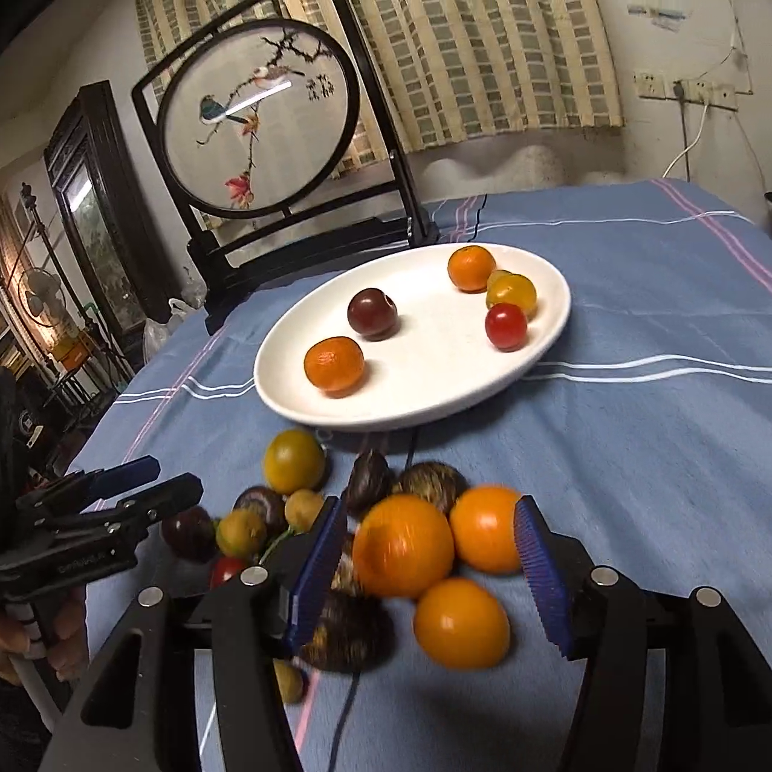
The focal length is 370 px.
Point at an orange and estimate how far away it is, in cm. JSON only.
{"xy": [402, 553], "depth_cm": 12.9}
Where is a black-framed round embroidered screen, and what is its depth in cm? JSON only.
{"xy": [260, 120], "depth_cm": 33.3}
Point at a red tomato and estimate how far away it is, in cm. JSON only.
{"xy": [505, 325], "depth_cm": 24.2}
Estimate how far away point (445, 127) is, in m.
0.790
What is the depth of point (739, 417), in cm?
16.0
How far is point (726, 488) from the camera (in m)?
0.139
